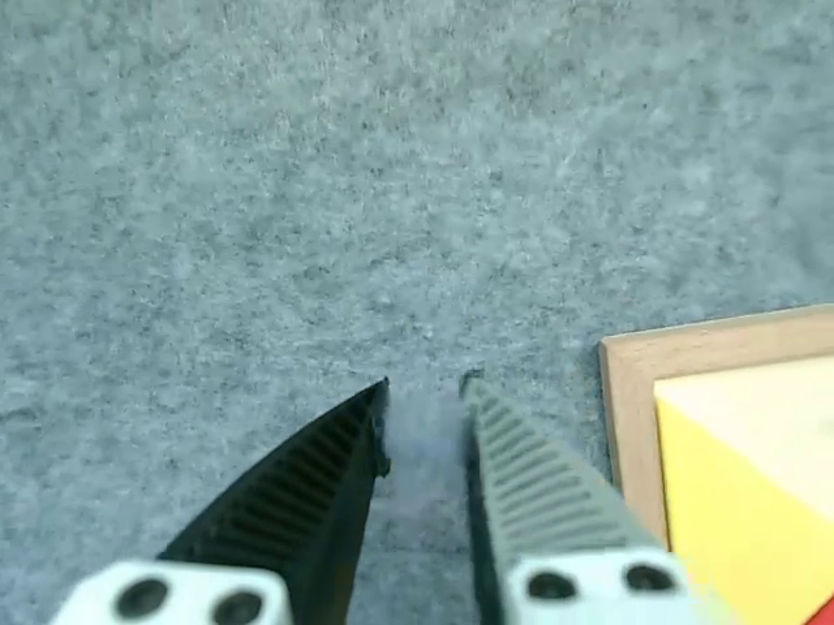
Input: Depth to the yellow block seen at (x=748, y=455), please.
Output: Roughly 6.1 inches
